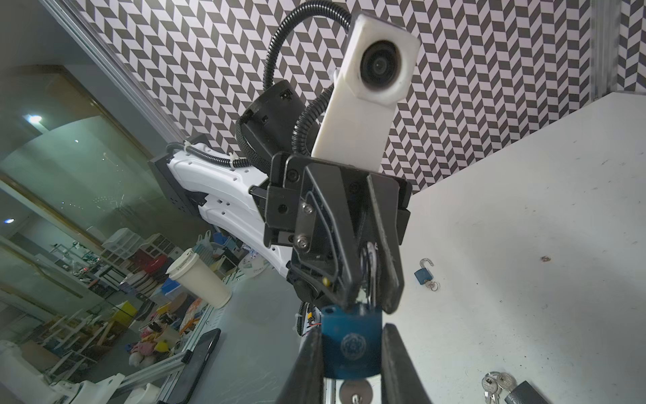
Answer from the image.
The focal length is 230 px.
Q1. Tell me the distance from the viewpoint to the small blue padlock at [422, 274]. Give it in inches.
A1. The small blue padlock at [422, 274] sits about 16.2 in away.

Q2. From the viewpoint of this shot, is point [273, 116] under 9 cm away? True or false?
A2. false

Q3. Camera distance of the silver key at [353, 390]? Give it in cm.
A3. Depth: 5.9 cm.

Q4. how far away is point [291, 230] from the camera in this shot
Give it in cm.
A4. I'd say 16.4 cm.

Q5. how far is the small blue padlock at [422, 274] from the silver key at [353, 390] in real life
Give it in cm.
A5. They're about 38.2 cm apart.

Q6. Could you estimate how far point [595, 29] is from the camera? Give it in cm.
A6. 49.2 cm or so.

